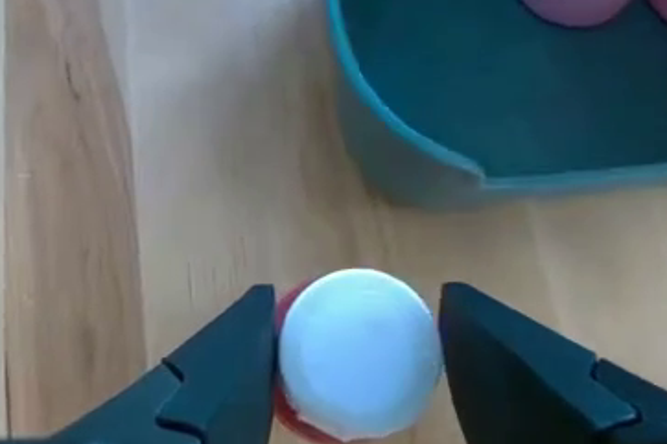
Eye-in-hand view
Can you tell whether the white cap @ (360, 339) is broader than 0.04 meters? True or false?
False.
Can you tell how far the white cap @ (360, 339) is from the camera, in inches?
Approximately 3.9 inches.
